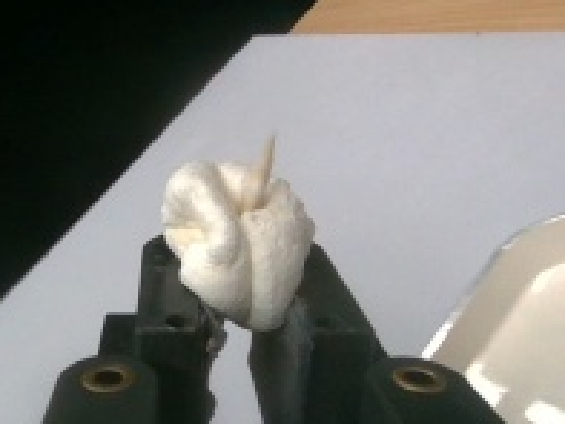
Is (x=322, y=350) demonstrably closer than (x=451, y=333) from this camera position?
Yes

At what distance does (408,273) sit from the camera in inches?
11.31

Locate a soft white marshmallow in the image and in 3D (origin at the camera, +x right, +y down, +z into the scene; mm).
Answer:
(239, 242), at (-6, 4, 89)

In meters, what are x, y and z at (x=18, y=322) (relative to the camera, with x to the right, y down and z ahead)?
(-0.181, 0.076, 0.400)

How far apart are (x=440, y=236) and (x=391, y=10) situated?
256 millimetres

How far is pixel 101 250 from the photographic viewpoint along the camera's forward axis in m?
0.415

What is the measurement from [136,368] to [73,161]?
73.3 centimetres

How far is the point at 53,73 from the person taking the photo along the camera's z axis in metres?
0.729

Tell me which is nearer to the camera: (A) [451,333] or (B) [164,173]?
(A) [451,333]

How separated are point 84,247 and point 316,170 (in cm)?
17.6

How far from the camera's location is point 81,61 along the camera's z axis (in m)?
0.750

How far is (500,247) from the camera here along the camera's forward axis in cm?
25.1

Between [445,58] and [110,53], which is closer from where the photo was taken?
[445,58]

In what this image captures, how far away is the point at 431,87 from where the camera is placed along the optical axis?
1.228ft

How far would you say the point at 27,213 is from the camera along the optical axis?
0.732m

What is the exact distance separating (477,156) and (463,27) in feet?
0.493

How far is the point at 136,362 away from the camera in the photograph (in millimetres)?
71

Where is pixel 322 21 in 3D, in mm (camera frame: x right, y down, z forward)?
(30, -156, 536)
